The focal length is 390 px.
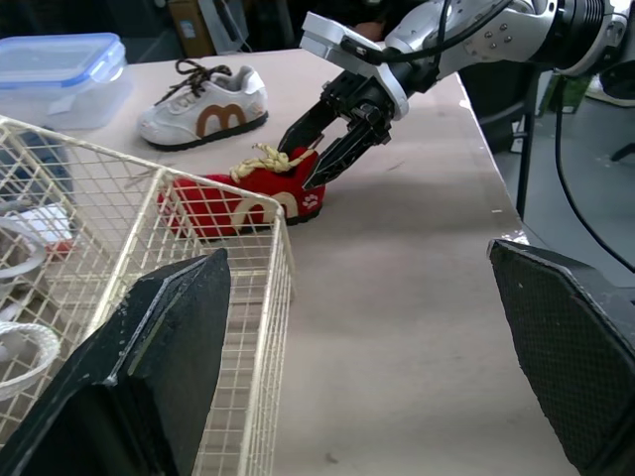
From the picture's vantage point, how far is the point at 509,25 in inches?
11.43

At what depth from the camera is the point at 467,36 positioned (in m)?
0.287

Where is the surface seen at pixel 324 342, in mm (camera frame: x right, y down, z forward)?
(5, 82, 289)

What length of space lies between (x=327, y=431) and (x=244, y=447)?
0.103 m

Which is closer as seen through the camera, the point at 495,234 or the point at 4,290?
the point at 4,290

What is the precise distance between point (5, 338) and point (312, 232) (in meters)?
0.242

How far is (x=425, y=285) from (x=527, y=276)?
238mm

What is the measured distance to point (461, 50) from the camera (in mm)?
309

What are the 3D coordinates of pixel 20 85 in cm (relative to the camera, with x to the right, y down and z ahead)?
(-35.8, -17.6, 46.5)

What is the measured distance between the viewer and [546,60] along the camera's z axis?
317 mm

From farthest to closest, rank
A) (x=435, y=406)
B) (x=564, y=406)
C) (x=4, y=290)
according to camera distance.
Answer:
(x=435, y=406), (x=4, y=290), (x=564, y=406)

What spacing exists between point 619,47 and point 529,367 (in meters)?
0.330

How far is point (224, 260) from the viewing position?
0.095 metres

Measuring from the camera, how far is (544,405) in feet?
0.257

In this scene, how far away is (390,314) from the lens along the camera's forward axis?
0.984 ft

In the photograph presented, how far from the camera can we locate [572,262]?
7.6cm

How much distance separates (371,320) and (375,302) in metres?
0.016

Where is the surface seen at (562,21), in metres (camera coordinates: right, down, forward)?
(0.183, -0.158, 0.289)

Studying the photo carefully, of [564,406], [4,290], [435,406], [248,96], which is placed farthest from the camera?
[248,96]

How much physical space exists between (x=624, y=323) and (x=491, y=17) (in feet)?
0.921

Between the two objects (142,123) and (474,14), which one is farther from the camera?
(142,123)

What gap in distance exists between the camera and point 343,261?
33.7 cm

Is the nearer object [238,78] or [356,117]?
[356,117]
